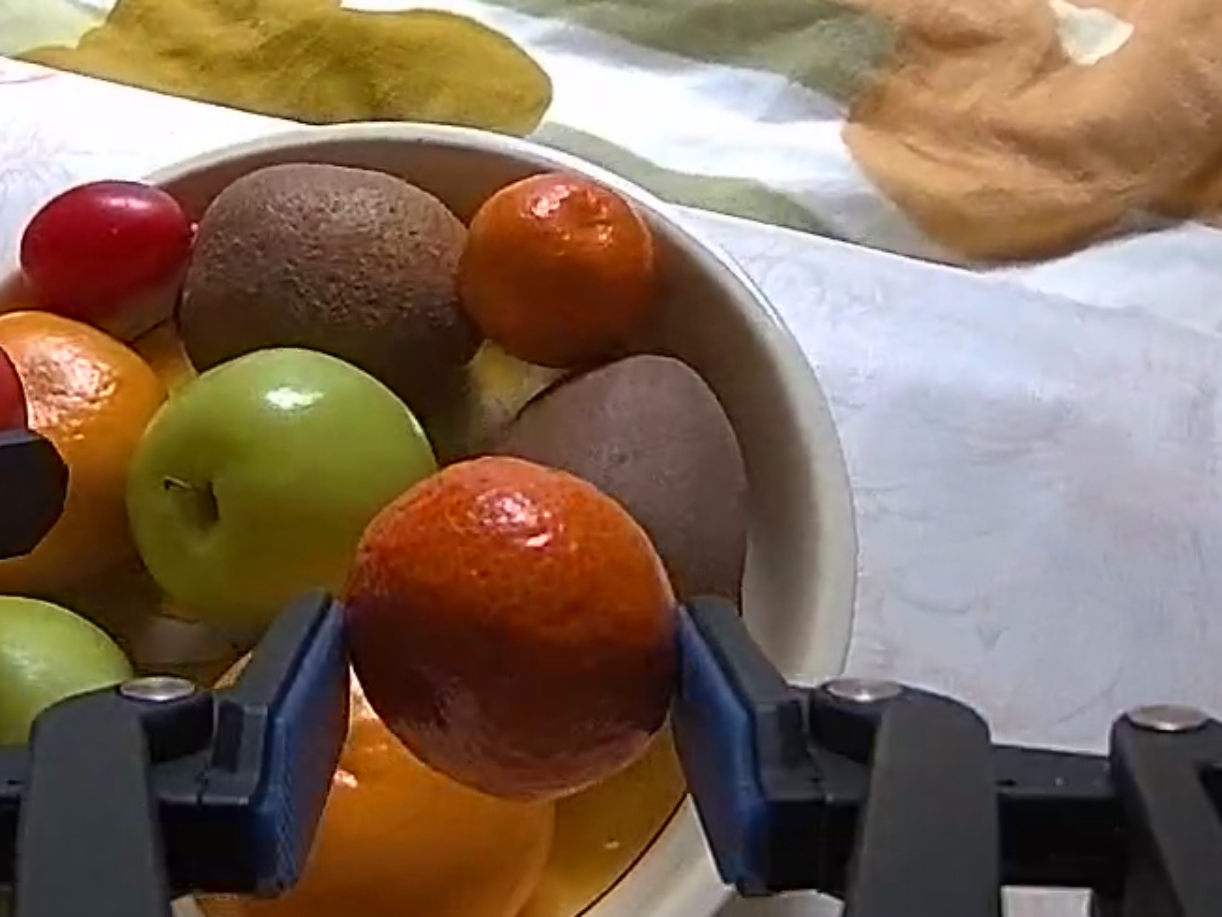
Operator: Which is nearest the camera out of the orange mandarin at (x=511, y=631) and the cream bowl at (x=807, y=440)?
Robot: Going with the orange mandarin.
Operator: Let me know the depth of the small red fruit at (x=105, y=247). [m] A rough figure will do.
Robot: Depth: 0.28 m.
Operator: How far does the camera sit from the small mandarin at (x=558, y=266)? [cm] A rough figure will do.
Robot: It's about 26 cm away.
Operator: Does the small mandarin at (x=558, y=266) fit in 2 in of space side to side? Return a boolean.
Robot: true
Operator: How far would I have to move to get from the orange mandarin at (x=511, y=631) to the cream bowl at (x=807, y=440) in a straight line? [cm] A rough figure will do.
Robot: Estimated: 12 cm.
